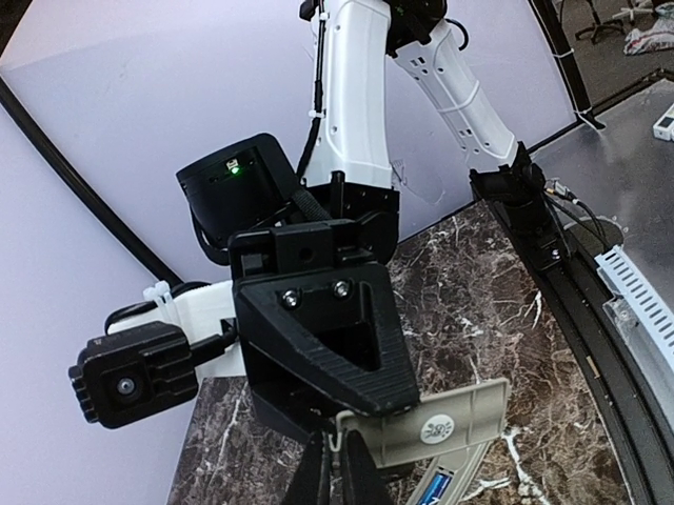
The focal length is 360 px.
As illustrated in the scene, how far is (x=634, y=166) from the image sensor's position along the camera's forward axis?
42.3cm

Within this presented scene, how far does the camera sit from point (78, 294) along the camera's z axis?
0.637 m

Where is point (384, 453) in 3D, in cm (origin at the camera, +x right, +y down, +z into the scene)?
(1.7, 6.0, 9.7)

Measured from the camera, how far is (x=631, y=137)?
46.4cm

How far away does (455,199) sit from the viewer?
0.735 m

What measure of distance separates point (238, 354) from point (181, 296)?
0.038 metres

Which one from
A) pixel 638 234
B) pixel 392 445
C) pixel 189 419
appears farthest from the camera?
pixel 189 419

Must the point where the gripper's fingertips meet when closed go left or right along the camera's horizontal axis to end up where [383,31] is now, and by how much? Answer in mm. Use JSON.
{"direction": "right", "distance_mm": 47}

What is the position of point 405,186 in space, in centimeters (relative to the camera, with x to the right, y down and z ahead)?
(16.1, -13.9, 73.0)

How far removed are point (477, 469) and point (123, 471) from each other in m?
0.606

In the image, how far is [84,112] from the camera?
2.130 feet

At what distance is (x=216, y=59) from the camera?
0.590 m

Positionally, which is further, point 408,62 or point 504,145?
point 504,145

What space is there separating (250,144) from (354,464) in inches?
7.51

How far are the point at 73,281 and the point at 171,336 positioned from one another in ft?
2.271

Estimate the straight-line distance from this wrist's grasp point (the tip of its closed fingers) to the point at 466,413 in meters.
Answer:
0.042

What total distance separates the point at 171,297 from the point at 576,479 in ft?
1.204

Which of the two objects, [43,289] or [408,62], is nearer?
[408,62]

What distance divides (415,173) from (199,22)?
519 mm

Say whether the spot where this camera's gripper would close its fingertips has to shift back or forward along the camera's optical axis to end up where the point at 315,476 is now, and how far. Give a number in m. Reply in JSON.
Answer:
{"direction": "back", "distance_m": 0.024}

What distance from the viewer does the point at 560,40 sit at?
19.32 inches

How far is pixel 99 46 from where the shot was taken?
56.3 centimetres

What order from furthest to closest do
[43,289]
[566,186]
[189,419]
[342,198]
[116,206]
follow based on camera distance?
[116,206], [189,419], [43,289], [566,186], [342,198]

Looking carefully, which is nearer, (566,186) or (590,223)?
(590,223)

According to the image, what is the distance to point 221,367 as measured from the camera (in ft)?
0.514

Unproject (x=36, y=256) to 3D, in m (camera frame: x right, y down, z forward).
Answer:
(-0.603, 0.005, 0.578)

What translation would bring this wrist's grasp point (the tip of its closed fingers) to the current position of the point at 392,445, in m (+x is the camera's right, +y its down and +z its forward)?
(0.017, 0.004, 0.005)
